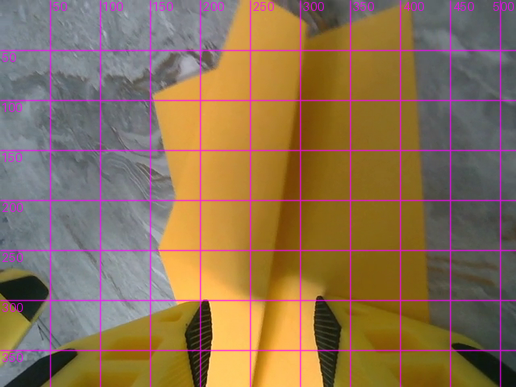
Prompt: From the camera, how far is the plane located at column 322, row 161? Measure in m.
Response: 0.077 m

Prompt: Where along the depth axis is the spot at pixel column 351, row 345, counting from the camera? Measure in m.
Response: 0.063 m

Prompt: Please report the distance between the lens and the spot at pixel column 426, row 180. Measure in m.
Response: 0.066 m

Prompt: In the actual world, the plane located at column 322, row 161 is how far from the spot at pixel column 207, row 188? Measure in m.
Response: 0.041 m

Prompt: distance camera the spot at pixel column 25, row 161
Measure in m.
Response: 0.306 m

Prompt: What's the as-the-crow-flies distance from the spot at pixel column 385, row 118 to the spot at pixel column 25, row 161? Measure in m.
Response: 0.352 m

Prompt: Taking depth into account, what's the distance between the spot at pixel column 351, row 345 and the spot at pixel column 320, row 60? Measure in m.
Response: 0.063 m

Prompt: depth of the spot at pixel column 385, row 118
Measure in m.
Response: 0.067 m

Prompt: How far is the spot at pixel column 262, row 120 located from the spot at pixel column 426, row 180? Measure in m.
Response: 0.042 m

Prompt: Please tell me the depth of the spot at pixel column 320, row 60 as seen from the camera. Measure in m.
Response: 0.073 m

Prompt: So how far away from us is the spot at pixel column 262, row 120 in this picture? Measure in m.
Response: 0.083 m

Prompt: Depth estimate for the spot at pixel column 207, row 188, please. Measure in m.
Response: 0.101 m

